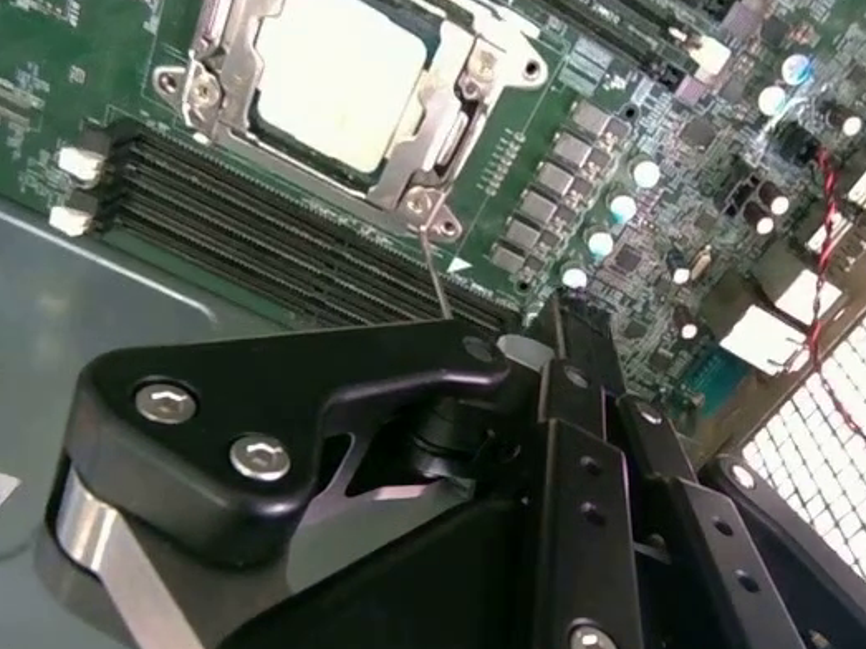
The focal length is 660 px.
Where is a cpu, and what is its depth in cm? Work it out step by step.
Position in the image: (340, 67)
Opposite edges: (261, 36), (403, 107)
Span in pixels = √((403 - 261)² + (107 - 36)²) = 159 px
True span ≈ 4.3 cm
Depth = focal length × true span / span in pixels = 660 × 4.3 / 159 = 17.8 cm
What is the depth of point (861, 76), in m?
0.190
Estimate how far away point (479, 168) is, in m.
0.207
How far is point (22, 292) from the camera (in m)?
0.192
